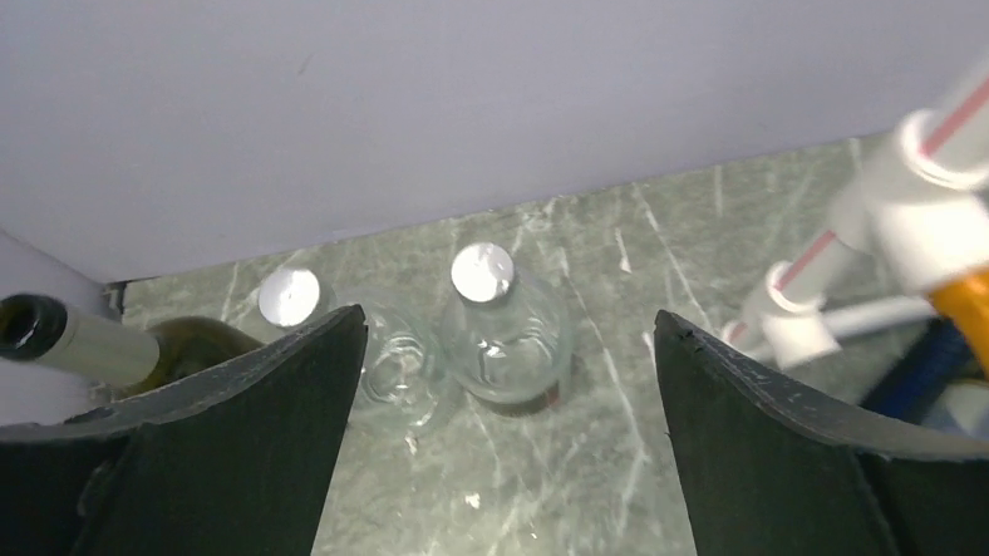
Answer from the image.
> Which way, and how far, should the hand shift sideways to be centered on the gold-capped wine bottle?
Left: 19.6 centimeters.
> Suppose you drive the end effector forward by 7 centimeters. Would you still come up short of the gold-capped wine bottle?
No.
